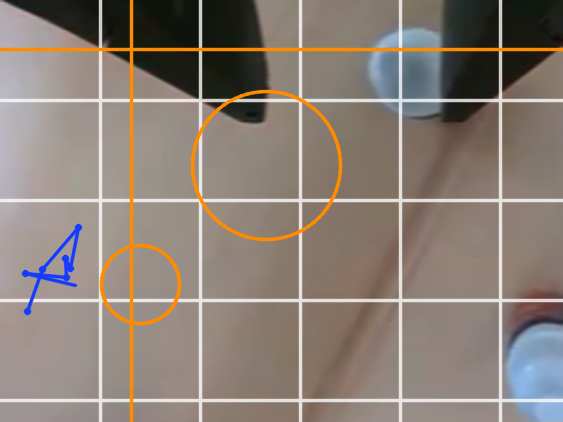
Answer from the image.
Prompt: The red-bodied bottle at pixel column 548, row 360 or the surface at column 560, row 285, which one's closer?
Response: red-bodied bottle at pixel column 548, row 360

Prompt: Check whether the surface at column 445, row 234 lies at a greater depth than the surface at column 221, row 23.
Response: Yes

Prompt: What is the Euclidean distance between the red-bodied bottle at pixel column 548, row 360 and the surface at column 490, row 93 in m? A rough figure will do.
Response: 0.06

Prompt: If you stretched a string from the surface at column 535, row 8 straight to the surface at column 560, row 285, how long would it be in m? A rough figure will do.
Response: 0.10

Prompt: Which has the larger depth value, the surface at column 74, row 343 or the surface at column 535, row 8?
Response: surface at column 74, row 343

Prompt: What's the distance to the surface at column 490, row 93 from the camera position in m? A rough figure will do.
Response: 0.09

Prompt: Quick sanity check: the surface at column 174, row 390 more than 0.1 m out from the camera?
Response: Yes

